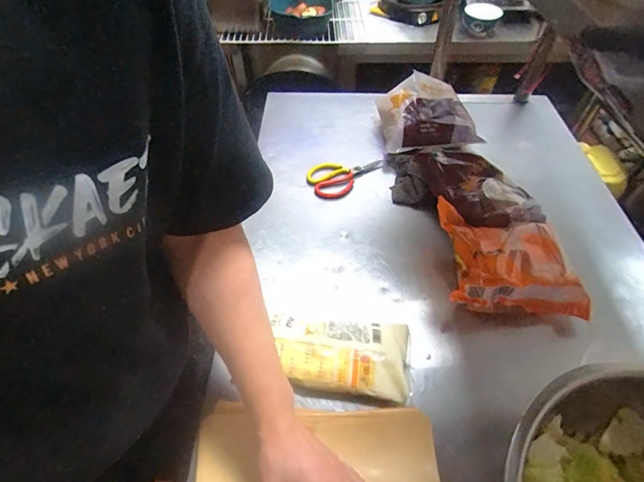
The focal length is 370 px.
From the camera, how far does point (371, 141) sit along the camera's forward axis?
916mm

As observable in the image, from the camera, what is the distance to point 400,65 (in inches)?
55.94

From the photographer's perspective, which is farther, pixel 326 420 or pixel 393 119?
pixel 393 119

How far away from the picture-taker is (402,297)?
0.66 metres

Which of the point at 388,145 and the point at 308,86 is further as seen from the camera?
the point at 308,86

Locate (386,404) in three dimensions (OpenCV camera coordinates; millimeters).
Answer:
(91, 232, 520)

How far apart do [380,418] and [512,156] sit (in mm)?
872

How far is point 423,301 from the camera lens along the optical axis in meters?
0.65

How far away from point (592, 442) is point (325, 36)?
56.55 inches

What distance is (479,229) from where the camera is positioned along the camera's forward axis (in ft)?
2.17

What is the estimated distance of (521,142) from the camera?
103.3cm

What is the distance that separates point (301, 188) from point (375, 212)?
0.564ft

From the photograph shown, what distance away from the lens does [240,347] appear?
0.42 meters

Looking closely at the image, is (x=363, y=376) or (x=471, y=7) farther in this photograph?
(x=471, y=7)

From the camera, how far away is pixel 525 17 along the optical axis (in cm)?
120.2

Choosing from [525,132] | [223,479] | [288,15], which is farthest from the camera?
[288,15]

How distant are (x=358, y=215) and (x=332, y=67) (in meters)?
1.12

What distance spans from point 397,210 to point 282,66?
130.6 centimetres

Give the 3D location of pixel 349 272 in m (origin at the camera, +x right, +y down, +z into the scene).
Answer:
(0.052, 0.059, 0.698)

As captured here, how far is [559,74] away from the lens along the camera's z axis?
1.01 metres

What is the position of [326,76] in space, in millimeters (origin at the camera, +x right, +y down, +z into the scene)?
(21, -751, 1681)

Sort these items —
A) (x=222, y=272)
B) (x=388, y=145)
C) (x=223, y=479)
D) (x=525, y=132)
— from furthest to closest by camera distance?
1. (x=525, y=132)
2. (x=388, y=145)
3. (x=223, y=479)
4. (x=222, y=272)

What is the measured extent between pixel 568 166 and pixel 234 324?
896 millimetres
